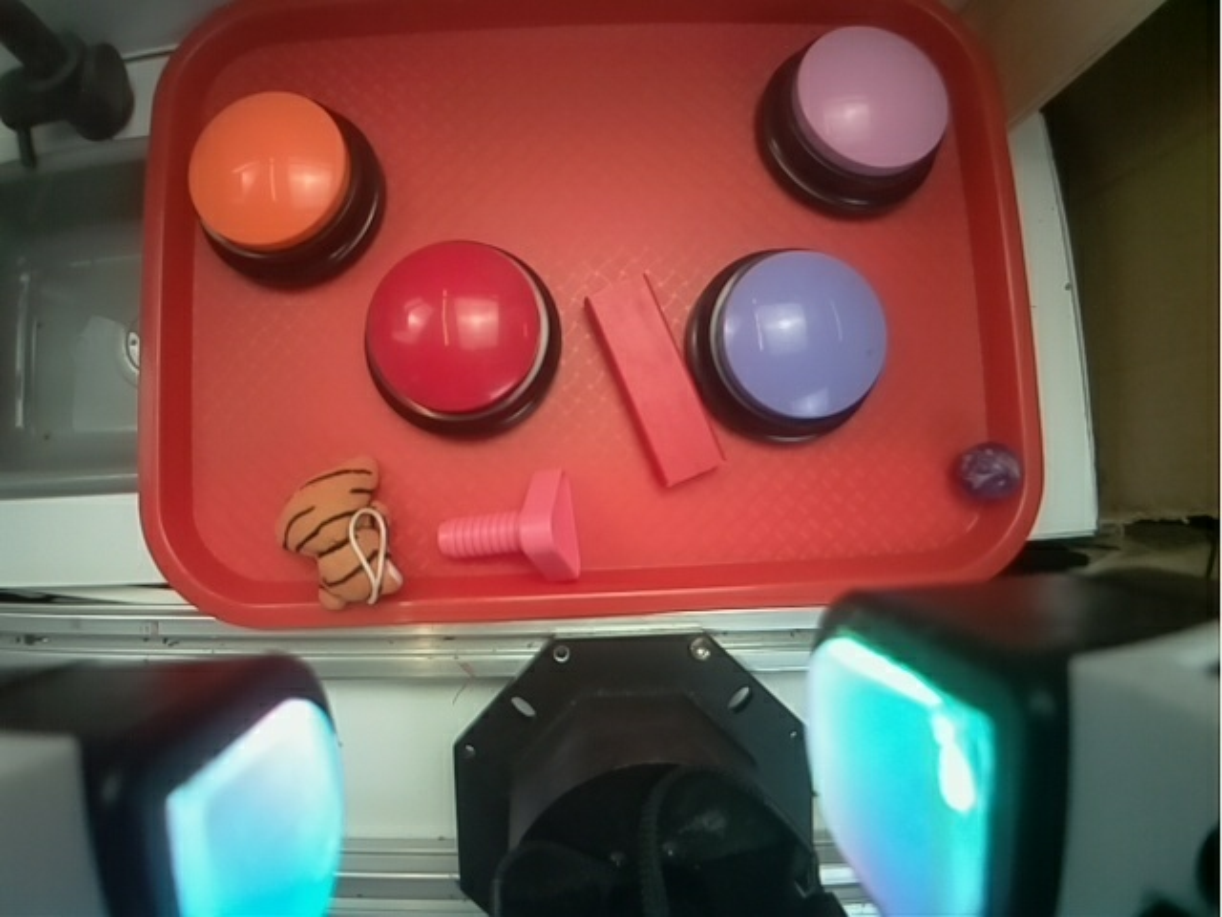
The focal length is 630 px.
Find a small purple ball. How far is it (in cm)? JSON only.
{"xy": [990, 467], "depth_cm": 27.7}
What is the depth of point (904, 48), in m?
0.270
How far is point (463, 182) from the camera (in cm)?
29.3
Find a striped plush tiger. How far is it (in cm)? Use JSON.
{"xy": [340, 532], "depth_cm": 25.1}
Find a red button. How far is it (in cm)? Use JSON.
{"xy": [455, 329], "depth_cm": 25.5}
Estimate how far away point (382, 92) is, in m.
0.295
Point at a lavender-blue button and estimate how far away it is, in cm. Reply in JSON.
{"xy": [799, 337], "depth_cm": 25.9}
